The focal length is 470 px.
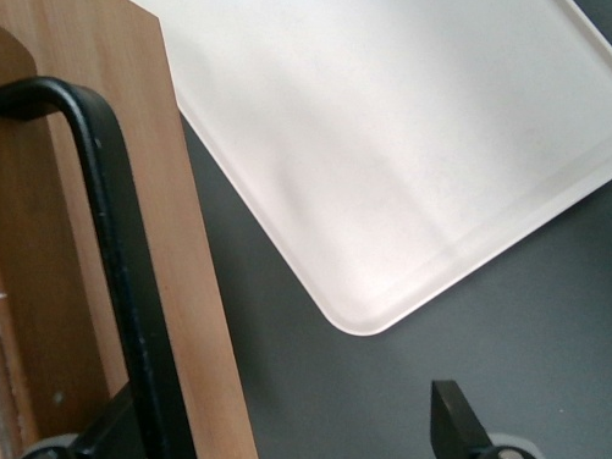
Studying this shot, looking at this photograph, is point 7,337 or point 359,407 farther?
point 359,407

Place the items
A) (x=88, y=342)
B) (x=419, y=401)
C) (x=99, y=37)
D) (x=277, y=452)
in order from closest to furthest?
(x=88, y=342)
(x=99, y=37)
(x=419, y=401)
(x=277, y=452)

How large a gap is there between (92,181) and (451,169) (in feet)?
0.934

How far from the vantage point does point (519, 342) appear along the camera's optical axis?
0.342 metres

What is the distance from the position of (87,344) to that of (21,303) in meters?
0.025

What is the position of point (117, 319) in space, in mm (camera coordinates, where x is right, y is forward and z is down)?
(-44, 111, 21)

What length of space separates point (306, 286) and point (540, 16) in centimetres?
26.0

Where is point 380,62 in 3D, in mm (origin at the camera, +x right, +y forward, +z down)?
(56, 352, -126)

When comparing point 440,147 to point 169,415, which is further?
point 440,147

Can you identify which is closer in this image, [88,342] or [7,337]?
[7,337]

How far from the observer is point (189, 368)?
0.644 feet

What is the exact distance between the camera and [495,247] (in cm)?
34.0

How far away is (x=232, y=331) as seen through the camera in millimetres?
410

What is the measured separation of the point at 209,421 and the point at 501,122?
0.273 metres

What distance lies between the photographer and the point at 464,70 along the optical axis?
33.5 centimetres

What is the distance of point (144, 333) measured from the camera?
0.362ft

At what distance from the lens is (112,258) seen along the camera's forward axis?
109mm

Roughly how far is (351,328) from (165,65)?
0.241m

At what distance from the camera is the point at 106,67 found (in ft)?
0.590

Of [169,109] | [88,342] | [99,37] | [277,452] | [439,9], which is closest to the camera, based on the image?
[88,342]

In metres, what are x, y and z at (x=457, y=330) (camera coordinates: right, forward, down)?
(0.115, 0.354, 0.077)

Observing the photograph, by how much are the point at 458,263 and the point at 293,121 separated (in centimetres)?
16.9

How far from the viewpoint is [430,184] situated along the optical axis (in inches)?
13.75
